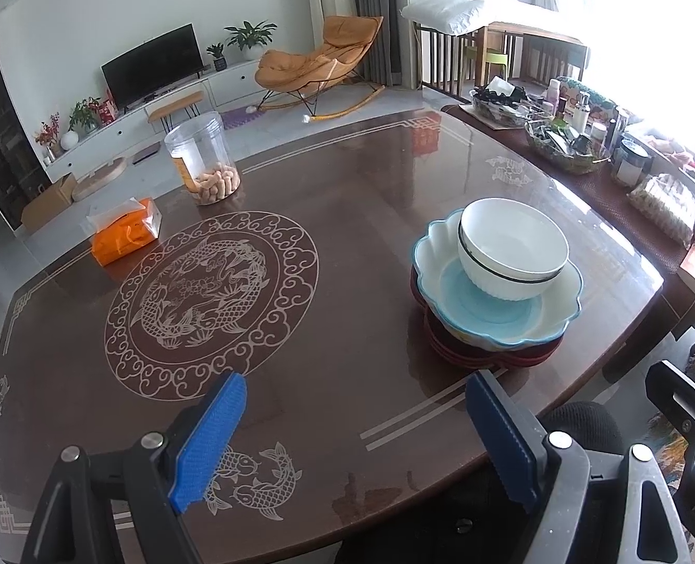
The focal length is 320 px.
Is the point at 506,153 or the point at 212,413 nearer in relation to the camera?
the point at 212,413

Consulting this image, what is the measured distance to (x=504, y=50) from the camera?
2.001 m

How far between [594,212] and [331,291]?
493 millimetres

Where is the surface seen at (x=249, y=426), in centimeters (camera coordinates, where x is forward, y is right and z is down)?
(30.2, -10.4, 15.2)

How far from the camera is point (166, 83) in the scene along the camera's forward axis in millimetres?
2080

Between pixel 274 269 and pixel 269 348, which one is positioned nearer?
pixel 269 348

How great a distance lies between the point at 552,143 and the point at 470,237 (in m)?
0.614

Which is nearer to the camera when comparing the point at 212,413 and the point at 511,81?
the point at 212,413

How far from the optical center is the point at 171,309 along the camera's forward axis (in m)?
0.416

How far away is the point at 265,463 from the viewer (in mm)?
276

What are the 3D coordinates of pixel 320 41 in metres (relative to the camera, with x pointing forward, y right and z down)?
(2.192, -0.246, -2.079)

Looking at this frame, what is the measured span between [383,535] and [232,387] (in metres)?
0.250

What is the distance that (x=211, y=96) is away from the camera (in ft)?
7.380

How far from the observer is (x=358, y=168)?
0.583 meters

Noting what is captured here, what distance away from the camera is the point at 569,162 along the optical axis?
597mm

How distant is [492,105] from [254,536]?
1087mm

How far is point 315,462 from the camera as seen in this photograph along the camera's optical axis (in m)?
0.273

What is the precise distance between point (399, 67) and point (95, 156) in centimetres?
275.2

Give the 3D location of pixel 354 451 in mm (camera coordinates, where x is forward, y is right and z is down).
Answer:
(277, 6, 162)

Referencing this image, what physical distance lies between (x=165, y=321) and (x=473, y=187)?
539mm

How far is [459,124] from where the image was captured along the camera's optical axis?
68.5cm

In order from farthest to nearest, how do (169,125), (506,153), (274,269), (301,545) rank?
(169,125), (506,153), (274,269), (301,545)

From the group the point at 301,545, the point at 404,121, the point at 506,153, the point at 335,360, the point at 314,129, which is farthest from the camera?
the point at 314,129
